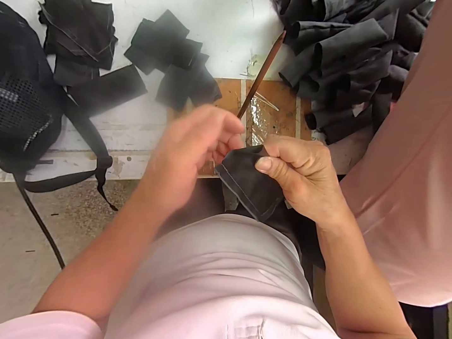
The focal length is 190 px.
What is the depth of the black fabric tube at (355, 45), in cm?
30.7
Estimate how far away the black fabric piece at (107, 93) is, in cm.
34.0
